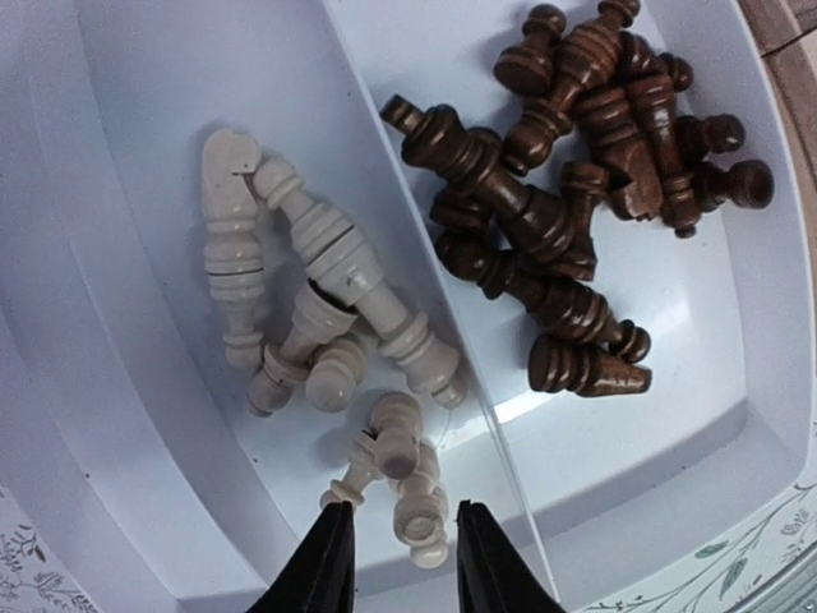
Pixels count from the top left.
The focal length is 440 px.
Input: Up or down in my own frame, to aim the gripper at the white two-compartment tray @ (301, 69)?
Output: up
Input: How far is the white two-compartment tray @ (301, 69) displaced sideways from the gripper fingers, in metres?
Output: left 0.029
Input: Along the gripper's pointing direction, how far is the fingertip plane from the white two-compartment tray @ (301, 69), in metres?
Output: 0.063
